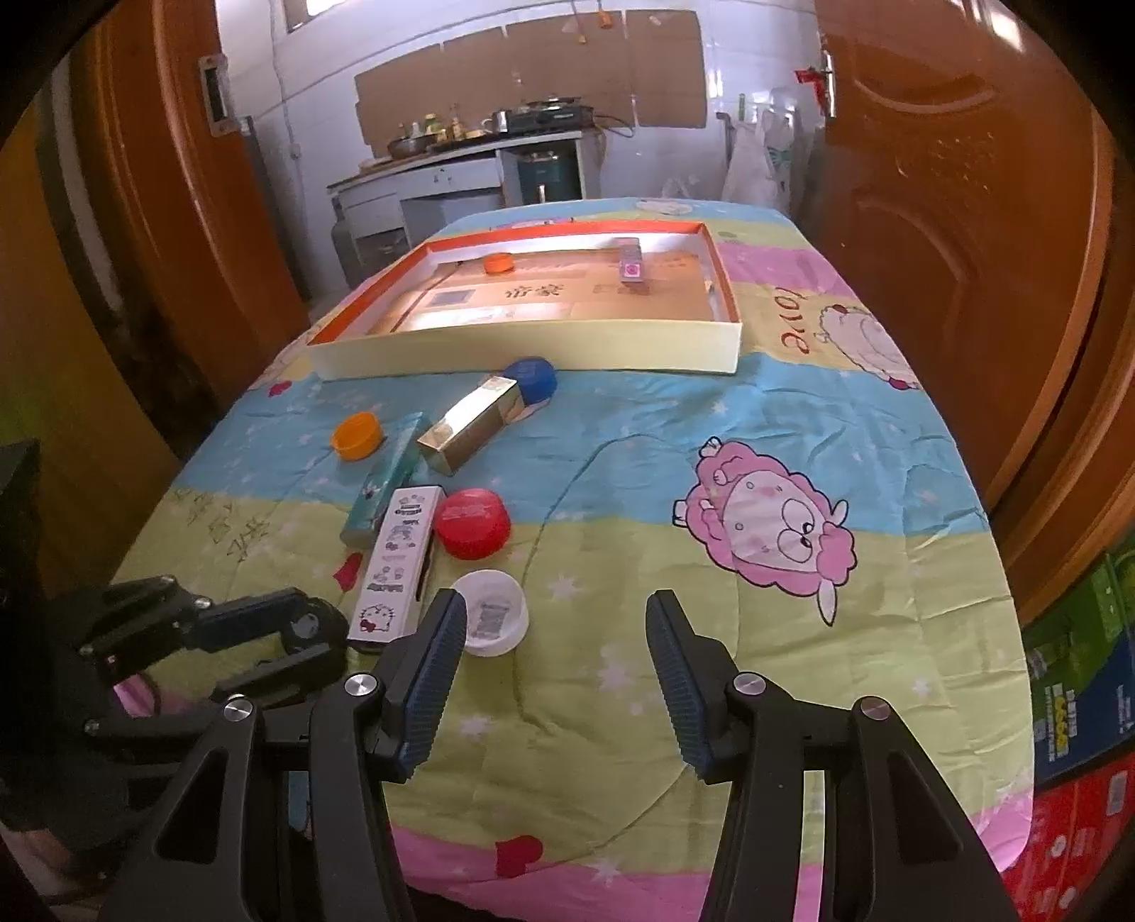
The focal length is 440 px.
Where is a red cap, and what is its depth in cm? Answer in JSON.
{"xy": [470, 523], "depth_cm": 17.1}
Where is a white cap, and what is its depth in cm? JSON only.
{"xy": [494, 603], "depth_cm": 14.9}
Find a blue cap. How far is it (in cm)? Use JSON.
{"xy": [533, 372], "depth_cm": 23.4}
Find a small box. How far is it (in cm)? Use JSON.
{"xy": [388, 606], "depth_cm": 15.1}
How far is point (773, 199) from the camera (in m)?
1.082
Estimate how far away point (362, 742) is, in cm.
6.1
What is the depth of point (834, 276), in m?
0.334
